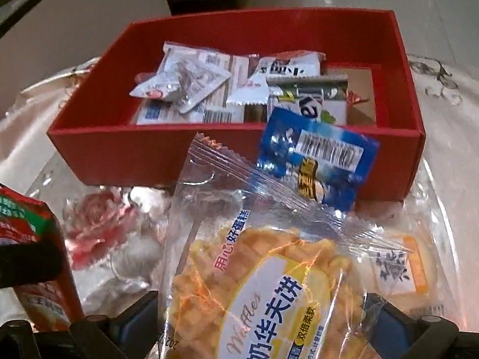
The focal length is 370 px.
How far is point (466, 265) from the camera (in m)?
0.222
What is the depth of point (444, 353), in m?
0.076
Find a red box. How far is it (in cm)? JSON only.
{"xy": [109, 151], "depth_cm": 25.6}
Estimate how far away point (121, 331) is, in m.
0.097
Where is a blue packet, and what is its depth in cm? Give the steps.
Position in the image: (322, 160)
Edge pixels: (261, 140), (366, 178)
Apparent size = √((366 − 261)² + (178 − 140)²) = 112 px
Physical size ≈ 6.8 cm
Distance from the camera = focal length × physical size ÷ apparent size = 370 × 6.8 ÷ 112 = 22.5 cm
